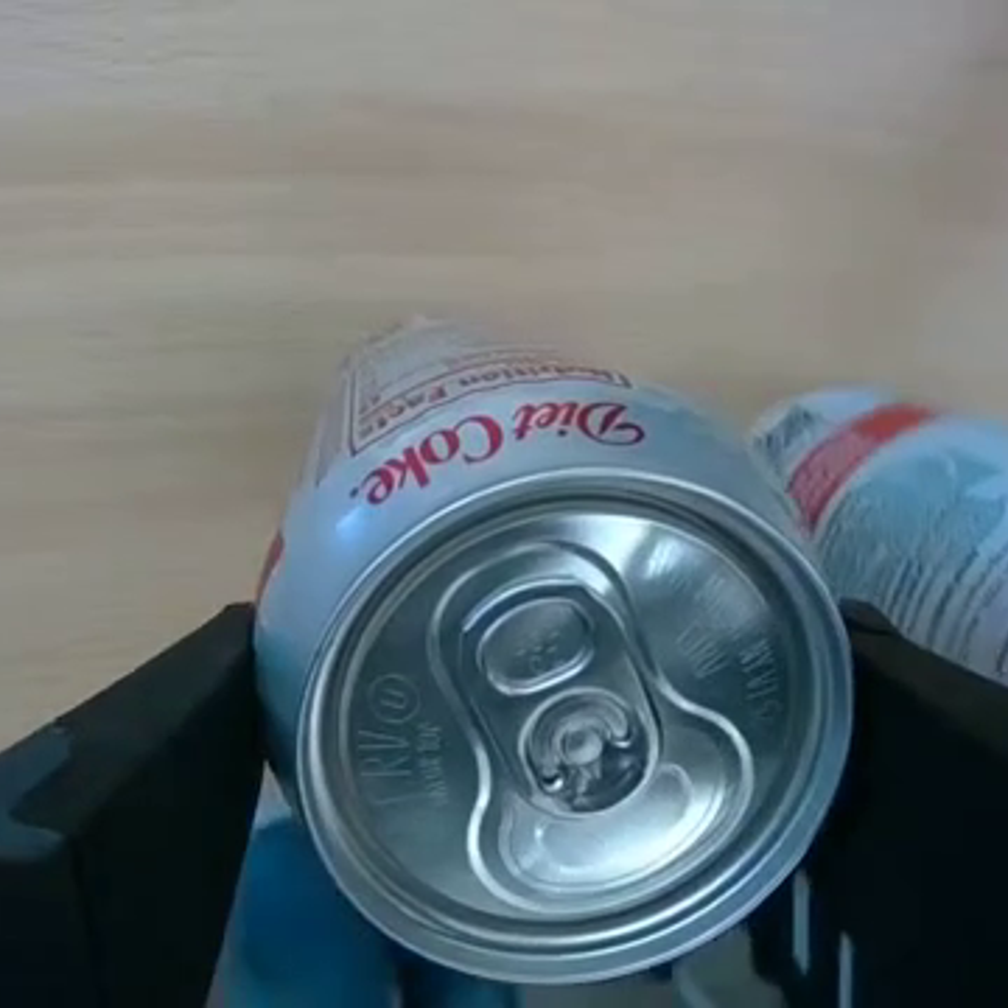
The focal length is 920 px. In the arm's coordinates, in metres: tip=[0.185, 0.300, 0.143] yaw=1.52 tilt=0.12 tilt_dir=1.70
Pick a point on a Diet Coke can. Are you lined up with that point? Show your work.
Diet Coke can: at (541, 704)
Spot straight below the gripper: (548, 659)
Offset right in the picture ~ -0.005 m
Offset up in the picture ~ 0.009 m, ignoring height (the point only appears below the landing spot because of the viewpoint)
Picture right, in the arm's axes = (cos(yaw), sin(yaw)) = (cos(1.52), sin(1.52)) = (0.051, 0.999)
Picture up, in the arm's axes = (-sin(yaw), cos(yaw)) = (-0.999, 0.051)
Move = offset right * picture right + offset up * picture up = -0.005 * (0.051, 0.999) + 0.009 * (-0.999, 0.051) = (-0.009, -0.005) m
New position = tip + move = (0.185, 0.300) + (-0.009, -0.005) = (0.176, 0.295) m
Distance to move = sqrt((-0.009)**2 + (-0.005)**2) = 0.010 m
Lined up (within 0.02 m)? 0.010 < 0.02, so yes
